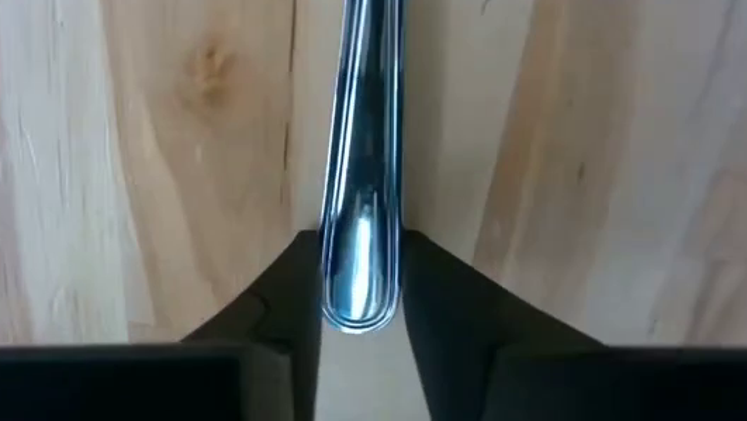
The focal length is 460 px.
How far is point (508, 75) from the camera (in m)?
0.09
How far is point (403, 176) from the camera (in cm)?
9.6
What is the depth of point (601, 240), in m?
0.10
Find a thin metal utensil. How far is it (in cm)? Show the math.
Pixel: (362, 197)
Opposite edges: (332, 122), (400, 124)
Size in the image = √((400 - 332)² + (124 - 122)²) = 68 px
True size ≈ 1.4 cm
Depth = focal length · true size / size in the image = 460 · 1.4 / 68 = 9.5 cm
